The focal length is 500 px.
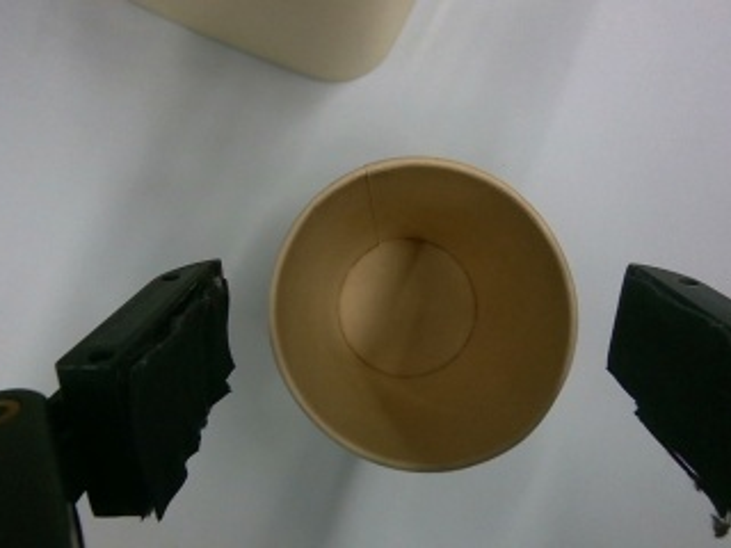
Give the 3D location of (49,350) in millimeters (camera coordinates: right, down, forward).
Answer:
(-129, 31, 203)

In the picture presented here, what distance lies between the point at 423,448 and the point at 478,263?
7.6 cm

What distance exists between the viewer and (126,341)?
6.9 centimetres

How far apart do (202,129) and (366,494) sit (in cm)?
16.2

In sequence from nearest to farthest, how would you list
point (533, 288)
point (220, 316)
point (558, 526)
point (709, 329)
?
point (709, 329), point (220, 316), point (533, 288), point (558, 526)

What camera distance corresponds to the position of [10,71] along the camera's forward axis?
0.210m

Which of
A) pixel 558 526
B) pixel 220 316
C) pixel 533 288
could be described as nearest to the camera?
pixel 220 316

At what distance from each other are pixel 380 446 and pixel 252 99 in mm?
150

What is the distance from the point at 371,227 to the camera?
16.6 cm

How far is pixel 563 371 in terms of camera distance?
0.106 metres

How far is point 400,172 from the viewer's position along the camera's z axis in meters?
0.124

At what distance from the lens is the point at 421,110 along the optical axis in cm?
20.2

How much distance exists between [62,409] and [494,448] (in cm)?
8.8

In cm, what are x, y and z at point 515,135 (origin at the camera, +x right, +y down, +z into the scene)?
(6.1, -5.6, 20.0)

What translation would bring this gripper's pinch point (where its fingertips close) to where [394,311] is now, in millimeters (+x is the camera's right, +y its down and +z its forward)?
(0, 7, 84)

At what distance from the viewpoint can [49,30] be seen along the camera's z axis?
0.689ft

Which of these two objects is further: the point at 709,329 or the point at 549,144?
the point at 549,144

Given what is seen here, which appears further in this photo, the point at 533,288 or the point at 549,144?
the point at 549,144

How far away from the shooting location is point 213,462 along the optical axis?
0.651 feet

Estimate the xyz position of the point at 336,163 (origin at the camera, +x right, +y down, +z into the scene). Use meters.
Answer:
(-0.011, -0.045, 0.202)

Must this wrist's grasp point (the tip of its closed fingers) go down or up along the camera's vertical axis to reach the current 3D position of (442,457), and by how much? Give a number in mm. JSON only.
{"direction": "down", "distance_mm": 36}

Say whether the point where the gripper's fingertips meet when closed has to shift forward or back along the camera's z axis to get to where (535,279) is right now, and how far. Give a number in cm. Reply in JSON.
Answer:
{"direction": "forward", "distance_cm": 2.0}

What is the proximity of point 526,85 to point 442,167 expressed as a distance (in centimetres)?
10.8

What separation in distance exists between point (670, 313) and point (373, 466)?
142 mm

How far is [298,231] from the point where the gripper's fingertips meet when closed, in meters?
0.034

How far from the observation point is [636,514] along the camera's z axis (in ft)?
0.626
